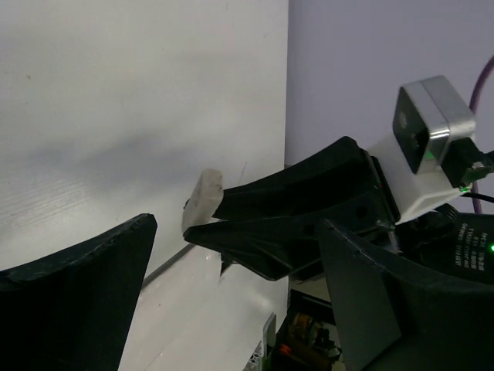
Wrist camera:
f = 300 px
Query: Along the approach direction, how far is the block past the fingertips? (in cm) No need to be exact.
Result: About 4 centimeters.
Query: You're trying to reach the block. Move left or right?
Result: Left.
